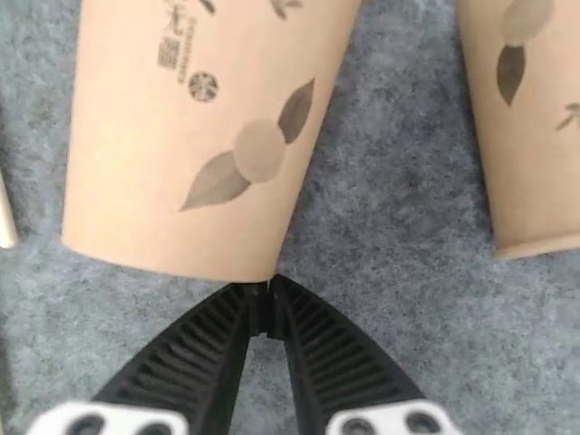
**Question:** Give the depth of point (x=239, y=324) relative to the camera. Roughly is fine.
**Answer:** 10 cm.

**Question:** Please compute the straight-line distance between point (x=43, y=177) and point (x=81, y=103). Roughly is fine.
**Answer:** 6 cm.

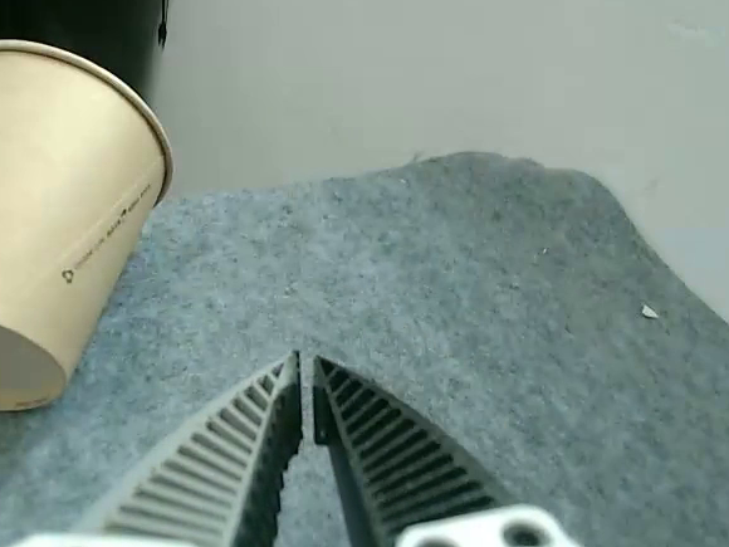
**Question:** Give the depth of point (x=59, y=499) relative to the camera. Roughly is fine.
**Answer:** 14 cm.

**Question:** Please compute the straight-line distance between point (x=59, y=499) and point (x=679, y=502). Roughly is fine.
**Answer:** 20 cm.

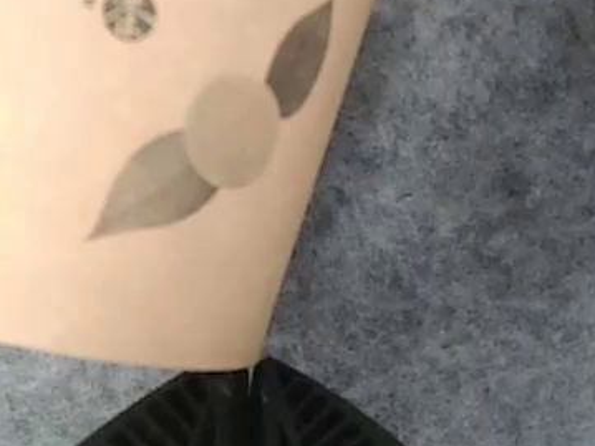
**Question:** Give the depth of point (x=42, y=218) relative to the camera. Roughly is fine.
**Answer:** 9 cm.

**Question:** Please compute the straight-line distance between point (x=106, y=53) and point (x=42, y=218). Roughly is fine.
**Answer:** 2 cm.

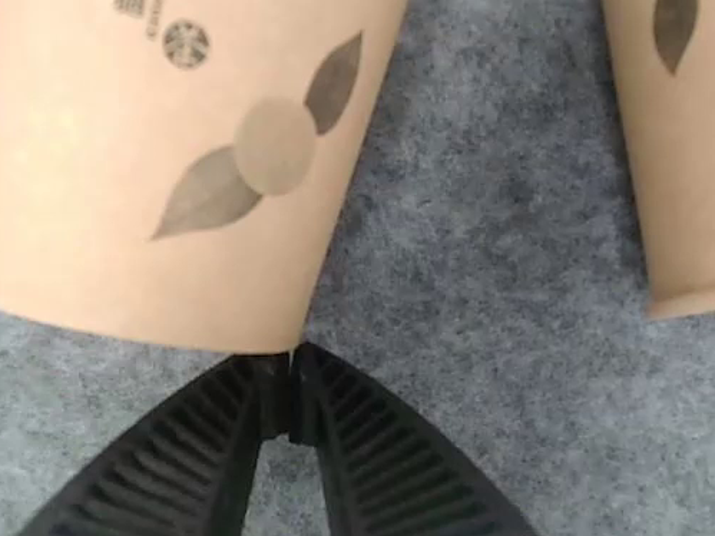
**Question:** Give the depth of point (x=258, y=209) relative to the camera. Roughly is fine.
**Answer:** 9 cm.

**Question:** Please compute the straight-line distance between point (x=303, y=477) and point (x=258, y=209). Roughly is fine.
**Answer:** 7 cm.

